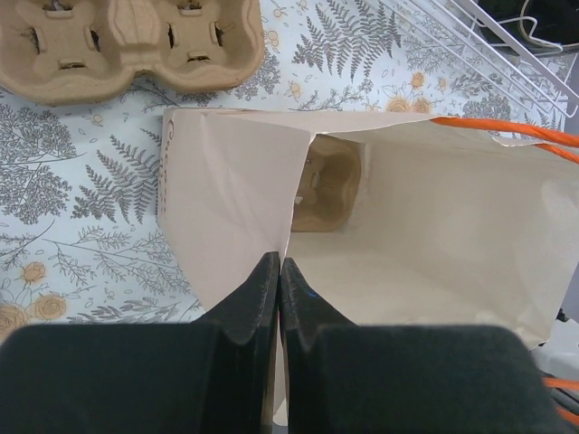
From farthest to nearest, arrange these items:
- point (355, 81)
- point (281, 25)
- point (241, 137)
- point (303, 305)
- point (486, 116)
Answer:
point (486, 116)
point (355, 81)
point (281, 25)
point (241, 137)
point (303, 305)

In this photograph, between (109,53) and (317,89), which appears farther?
(317,89)

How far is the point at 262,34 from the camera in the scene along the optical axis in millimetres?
315

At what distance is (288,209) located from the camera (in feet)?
0.423

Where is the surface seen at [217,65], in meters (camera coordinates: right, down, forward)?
(-0.063, -0.150, 0.341)

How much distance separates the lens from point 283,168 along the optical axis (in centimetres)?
13.1

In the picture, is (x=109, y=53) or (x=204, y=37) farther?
(x=204, y=37)

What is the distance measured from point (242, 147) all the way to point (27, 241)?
0.952 feet

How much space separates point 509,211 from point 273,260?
0.650ft

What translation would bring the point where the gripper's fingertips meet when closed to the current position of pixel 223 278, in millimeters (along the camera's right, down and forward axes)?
(-29, 12, 32)

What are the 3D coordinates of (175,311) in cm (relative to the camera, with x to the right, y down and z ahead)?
(-12.2, 10.4, 40.5)

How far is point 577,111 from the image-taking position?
623 mm

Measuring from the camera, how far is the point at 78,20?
294 mm

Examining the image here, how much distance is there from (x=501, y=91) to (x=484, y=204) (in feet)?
1.271

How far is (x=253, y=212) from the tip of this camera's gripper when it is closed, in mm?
24

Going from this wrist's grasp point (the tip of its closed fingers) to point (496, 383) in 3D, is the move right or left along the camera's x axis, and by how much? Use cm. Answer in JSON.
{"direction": "right", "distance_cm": 1.9}

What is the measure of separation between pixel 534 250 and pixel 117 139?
0.364 metres

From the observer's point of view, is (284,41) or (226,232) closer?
(226,232)

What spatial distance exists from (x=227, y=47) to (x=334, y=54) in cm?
14.5

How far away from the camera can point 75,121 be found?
331 millimetres

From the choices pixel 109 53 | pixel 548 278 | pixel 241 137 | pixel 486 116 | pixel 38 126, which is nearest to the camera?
pixel 241 137

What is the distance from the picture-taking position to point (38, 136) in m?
0.322

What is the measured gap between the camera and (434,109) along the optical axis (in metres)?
0.496

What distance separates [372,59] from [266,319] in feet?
1.444

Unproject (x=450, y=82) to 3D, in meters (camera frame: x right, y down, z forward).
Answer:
(0.237, -0.194, 0.497)

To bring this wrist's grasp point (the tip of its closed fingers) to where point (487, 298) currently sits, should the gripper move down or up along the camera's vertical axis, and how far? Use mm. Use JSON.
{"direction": "down", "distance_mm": 41}

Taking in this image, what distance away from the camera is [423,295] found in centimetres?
27.7
